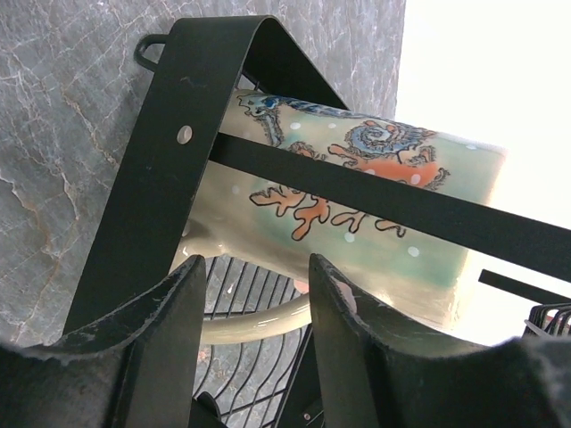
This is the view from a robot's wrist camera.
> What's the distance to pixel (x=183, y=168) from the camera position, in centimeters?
Maybe 15.3 cm.
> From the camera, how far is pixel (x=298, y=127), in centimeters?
It's roughly 16.5 cm from the lens.
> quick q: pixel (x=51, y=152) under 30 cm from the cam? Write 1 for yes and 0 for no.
1
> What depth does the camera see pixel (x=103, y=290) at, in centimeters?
Pixel (x=103, y=290) sits about 16.2 cm away.
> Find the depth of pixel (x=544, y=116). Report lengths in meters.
Looks like 0.445 m.
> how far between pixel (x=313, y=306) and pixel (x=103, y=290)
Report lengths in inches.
3.8 in or so.
